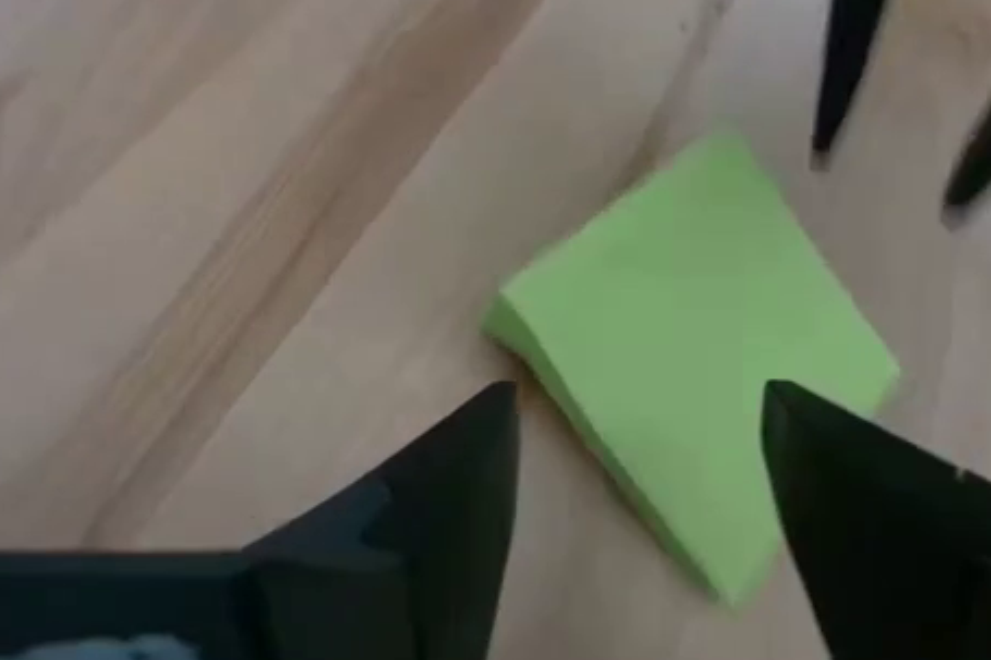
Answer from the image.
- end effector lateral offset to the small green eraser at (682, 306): 1.3 centimetres to the right
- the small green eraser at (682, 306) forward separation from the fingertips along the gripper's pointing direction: 4.3 centimetres
